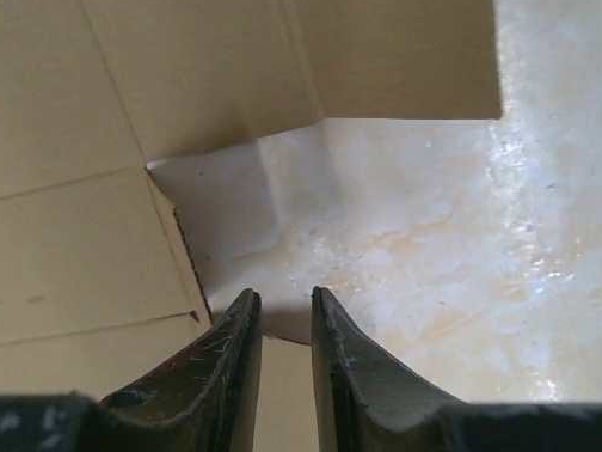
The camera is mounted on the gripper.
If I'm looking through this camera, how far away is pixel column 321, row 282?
188 millimetres, roughly.
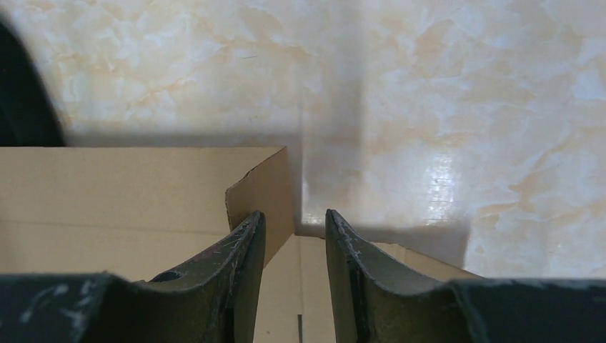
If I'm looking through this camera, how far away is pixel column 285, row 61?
186 millimetres, roughly.
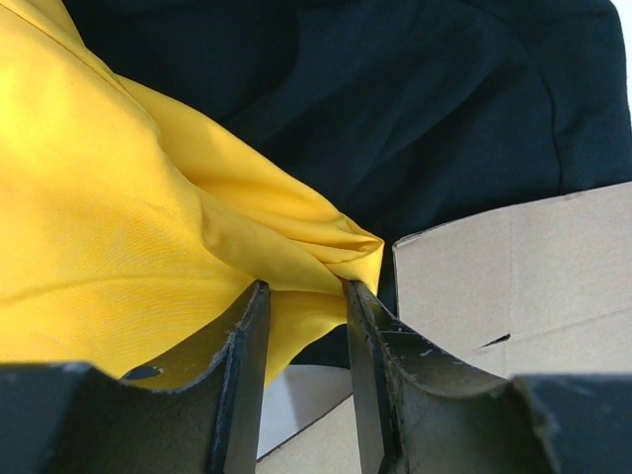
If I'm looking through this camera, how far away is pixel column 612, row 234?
196 millimetres, roughly.
